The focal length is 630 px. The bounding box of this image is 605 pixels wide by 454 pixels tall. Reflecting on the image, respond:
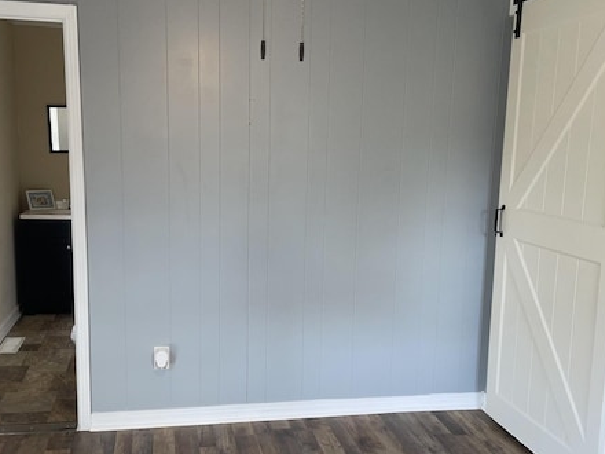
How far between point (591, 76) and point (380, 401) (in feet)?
6.35

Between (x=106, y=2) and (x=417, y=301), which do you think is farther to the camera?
(x=417, y=301)

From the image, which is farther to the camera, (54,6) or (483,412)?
(483,412)

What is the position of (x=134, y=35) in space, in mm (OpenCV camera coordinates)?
(-788, -895, 2976)

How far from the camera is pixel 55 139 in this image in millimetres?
5556

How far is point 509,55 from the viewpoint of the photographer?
11.2 ft

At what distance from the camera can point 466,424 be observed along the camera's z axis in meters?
3.42

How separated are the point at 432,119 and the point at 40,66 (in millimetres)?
3723

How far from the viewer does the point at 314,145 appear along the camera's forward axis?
10.6 feet

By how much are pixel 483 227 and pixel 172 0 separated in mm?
1986

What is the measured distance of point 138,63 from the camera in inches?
118

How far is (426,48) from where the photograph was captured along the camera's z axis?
3314 millimetres

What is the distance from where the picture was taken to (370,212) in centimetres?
336

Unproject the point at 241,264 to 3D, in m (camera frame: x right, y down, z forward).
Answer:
(-0.32, 0.20, 3.24)

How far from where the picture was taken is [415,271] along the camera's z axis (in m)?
3.46

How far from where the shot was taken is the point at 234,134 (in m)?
3.14

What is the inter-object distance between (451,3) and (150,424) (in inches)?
105

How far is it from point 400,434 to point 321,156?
1.50m

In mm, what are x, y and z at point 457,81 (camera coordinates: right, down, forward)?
(798, -748, 3371)

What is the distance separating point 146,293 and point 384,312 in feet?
4.18
